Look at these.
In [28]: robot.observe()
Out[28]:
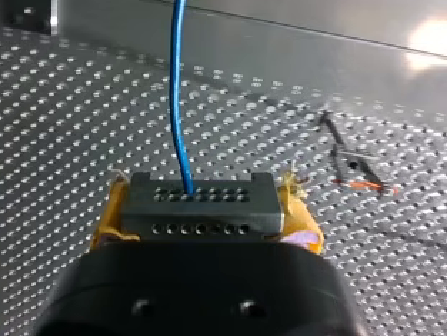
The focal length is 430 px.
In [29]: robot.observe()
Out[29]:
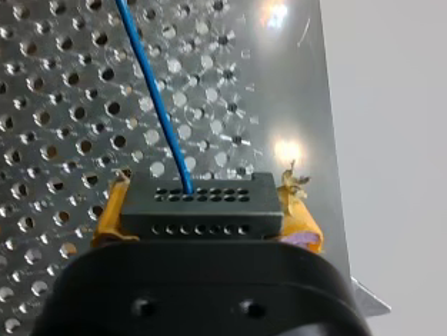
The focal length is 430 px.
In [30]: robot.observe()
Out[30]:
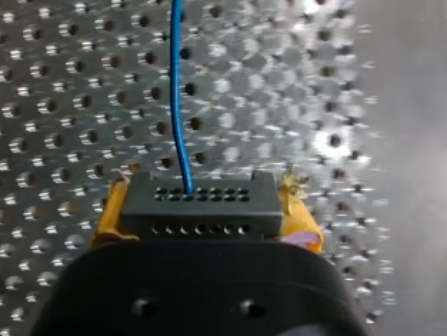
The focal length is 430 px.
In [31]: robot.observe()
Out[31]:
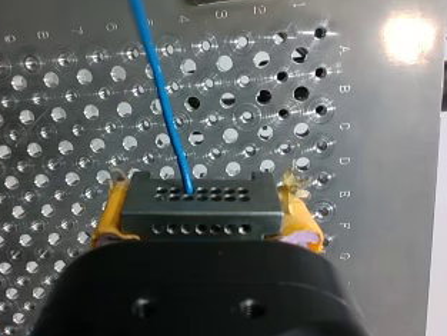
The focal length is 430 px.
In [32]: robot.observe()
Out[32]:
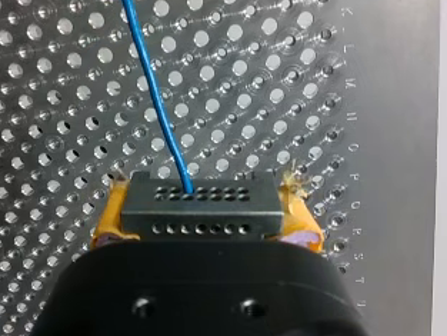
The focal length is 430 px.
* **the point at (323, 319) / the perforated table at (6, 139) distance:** 0.28 metres
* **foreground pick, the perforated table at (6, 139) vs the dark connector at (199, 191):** the dark connector
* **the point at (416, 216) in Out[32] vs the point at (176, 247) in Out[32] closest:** the point at (176, 247) in Out[32]
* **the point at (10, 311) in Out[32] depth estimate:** 0.34 metres
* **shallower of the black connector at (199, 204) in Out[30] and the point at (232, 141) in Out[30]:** the black connector at (199, 204) in Out[30]
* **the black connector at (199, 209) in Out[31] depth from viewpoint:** 0.11 metres
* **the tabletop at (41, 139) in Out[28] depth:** 0.47 metres
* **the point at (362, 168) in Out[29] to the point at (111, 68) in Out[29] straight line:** 0.17 metres
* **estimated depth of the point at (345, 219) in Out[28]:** 0.48 metres
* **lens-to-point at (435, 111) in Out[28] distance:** 0.43 metres
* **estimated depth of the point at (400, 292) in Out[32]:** 0.31 metres
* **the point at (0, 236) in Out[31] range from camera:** 0.28 metres
